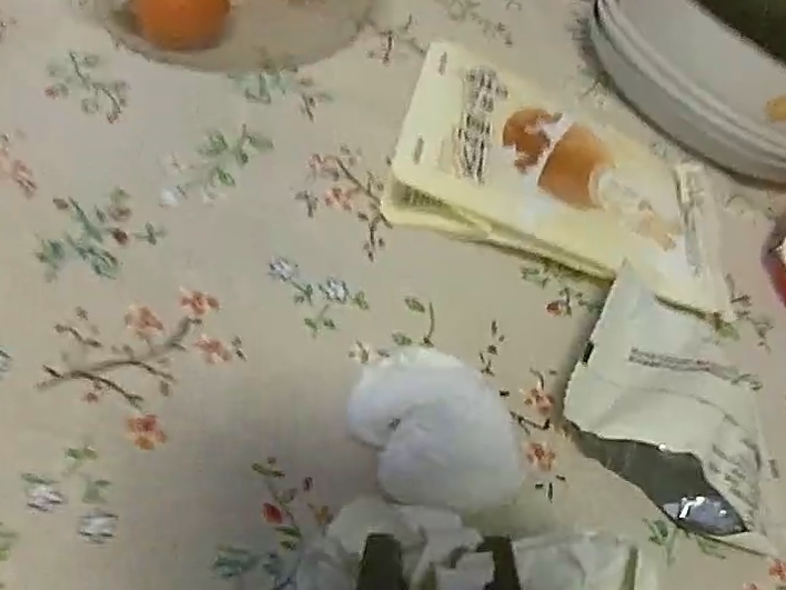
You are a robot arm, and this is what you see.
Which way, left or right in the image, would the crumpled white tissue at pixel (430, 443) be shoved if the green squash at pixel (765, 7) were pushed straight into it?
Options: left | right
left
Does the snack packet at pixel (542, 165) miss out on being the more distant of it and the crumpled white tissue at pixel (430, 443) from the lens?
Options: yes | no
no
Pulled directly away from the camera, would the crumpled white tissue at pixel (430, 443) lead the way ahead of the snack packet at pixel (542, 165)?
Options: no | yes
no
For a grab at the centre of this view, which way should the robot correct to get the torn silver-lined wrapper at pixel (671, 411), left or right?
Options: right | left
right
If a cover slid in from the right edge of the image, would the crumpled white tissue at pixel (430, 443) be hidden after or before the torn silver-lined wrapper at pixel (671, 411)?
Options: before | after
after
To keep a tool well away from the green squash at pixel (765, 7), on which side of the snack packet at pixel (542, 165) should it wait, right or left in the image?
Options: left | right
left
